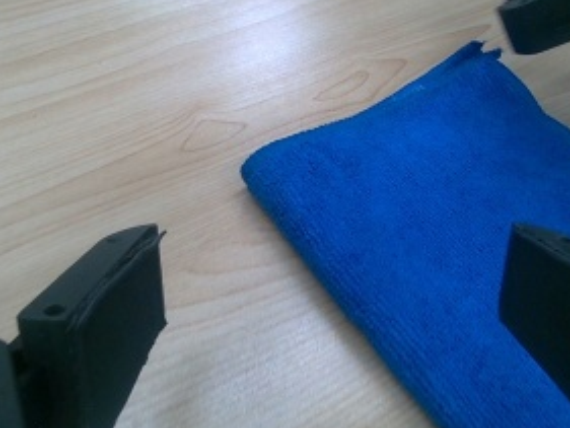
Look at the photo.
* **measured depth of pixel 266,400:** 13.4 centimetres
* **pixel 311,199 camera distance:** 16.2 centimetres
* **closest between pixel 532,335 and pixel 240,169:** pixel 532,335
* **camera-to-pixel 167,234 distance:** 16.3 centimetres
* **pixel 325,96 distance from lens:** 21.4 centimetres
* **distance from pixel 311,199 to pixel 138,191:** 6.8 centimetres
